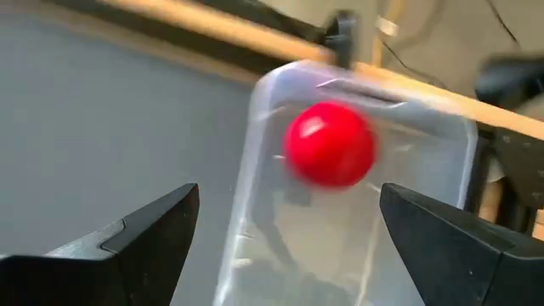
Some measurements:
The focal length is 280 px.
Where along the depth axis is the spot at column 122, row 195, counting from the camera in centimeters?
24.8 cm
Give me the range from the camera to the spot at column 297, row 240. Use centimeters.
25.8 cm
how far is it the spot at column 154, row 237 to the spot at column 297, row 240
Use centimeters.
20.2 cm
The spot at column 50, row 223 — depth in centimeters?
24.1 cm
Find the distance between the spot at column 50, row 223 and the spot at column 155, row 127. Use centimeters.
12.4 cm
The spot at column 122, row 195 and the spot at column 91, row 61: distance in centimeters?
12.5 cm
